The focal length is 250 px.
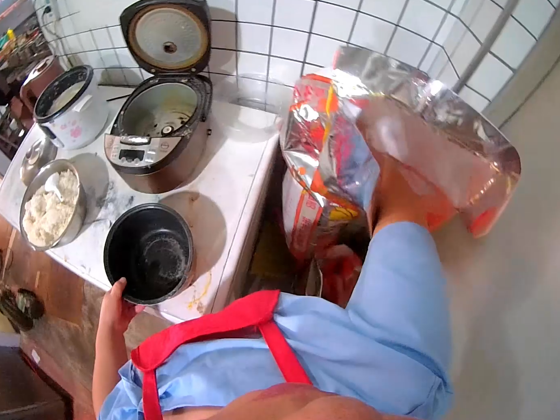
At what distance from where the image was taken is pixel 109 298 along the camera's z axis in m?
0.366

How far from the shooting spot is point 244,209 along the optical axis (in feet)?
2.011

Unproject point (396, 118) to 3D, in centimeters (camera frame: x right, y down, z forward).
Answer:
(27.6, -21.6, 51.4)

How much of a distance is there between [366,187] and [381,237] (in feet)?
0.210

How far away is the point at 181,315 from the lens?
1.653 ft

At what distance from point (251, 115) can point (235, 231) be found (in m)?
0.353

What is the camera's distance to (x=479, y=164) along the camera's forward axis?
30.4cm

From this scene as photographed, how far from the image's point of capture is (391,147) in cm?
53.9

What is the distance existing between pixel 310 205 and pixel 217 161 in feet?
0.947

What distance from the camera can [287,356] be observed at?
0.648 ft

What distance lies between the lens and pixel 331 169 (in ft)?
0.982

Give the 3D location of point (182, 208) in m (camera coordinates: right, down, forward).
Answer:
(-0.245, -0.005, 0.591)

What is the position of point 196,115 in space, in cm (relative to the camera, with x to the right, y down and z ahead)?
(-19.2, -21.6, 52.2)

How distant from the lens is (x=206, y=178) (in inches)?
24.30

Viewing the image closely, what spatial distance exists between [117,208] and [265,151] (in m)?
0.439

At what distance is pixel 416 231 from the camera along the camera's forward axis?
0.260 m
